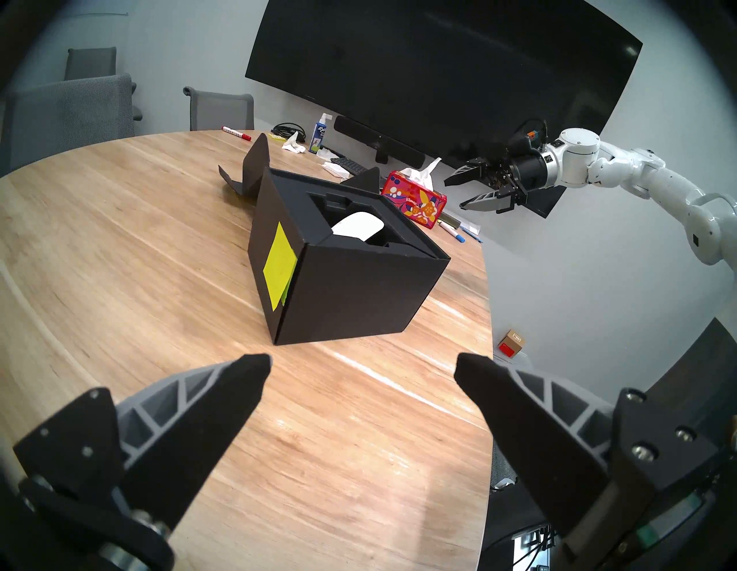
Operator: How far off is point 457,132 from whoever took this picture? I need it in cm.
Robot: 116.0
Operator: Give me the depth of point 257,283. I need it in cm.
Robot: 40.8
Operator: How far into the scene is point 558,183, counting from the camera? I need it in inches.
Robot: 19.0
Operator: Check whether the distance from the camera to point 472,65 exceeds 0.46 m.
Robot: Yes
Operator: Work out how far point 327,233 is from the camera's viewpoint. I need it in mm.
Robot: 322
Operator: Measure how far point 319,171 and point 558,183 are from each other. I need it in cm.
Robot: 84.9
